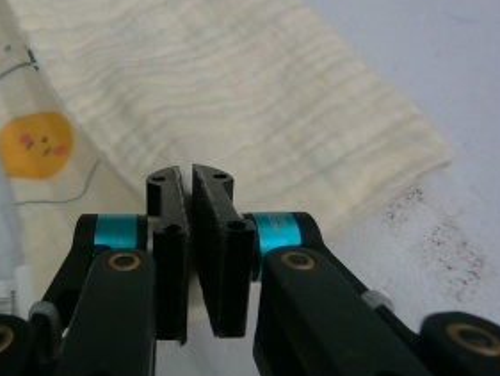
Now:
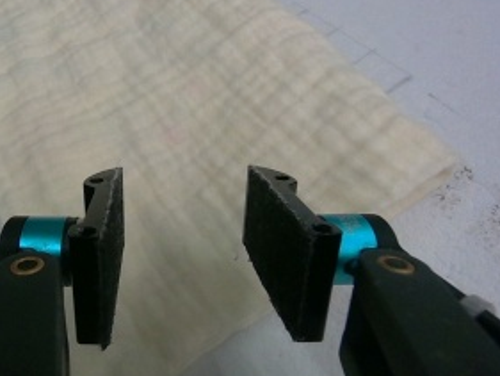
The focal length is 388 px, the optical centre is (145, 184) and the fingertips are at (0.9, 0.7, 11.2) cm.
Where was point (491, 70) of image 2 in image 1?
[459, 95]
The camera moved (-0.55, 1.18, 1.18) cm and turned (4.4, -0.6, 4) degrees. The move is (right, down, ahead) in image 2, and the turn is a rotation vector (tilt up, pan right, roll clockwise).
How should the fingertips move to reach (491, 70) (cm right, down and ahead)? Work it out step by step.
Match in image 1: (459, 95)
Lens distortion: small
Corrected for the turn = (459, 95) rotated by (-4.4, 0.6, -4) degrees = (455, 104)
Parallax in x = 455 - 491 = -36 px
Pixels from centre = 455 - 145 = 310 px
Depth = (focal length * move right - pixels from centre * move ahead) / parallax = (388 * (-0.55) - 310 * 1.18) / (-36) = (-213.4 - 365.8) / (-36) = -579.2 / (-36) = 16.1 cm
Right of the camera ≈ 14.5 cm
Down from the camera ≈ -4.8 cm
From the fingertips = (right, down, depth) - fingertips = (14.5, -4.8, 16.1) - (0.9, 0.7, 11.2) = (13.6, -5.5, 4.9) cm
Would the fingertips close on that exact spot? no
